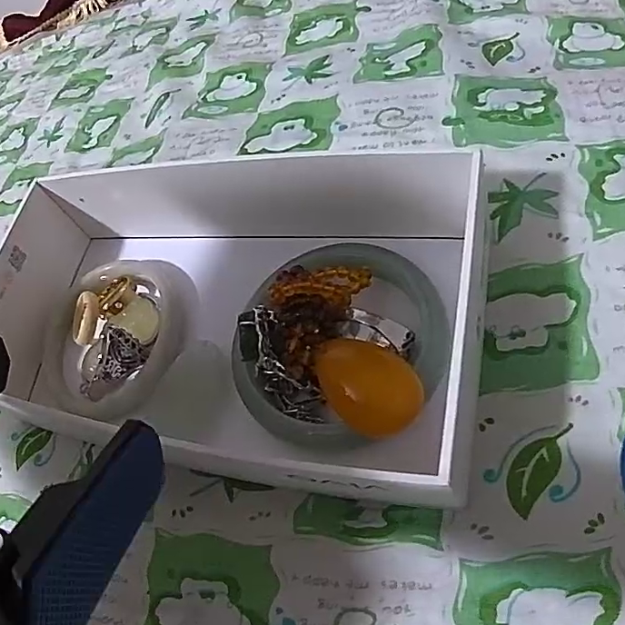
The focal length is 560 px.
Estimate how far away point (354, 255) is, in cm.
18.8
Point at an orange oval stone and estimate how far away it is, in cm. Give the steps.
Location: (369, 386)
Endpoints: (325, 342), (409, 425)
Size in pixels = √((409 − 325)² + (425 − 342)²) = 118 px
Real size ≈ 3.3 cm
Distance = focal length × real size ÷ size in pixels = 560 × 3.3 ÷ 118 = 15.7 cm
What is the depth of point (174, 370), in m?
0.191
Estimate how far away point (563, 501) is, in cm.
14.0
